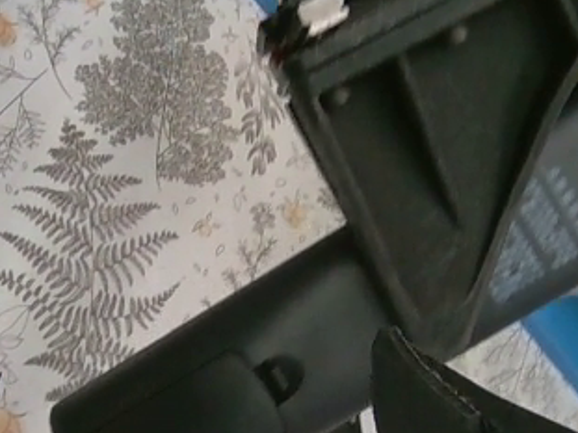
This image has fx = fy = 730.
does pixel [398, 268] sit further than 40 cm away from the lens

No.

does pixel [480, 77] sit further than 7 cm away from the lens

Yes.

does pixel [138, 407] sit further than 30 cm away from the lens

No.

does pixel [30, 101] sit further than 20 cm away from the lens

Yes.

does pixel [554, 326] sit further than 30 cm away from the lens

Yes.

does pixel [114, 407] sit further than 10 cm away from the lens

Yes.

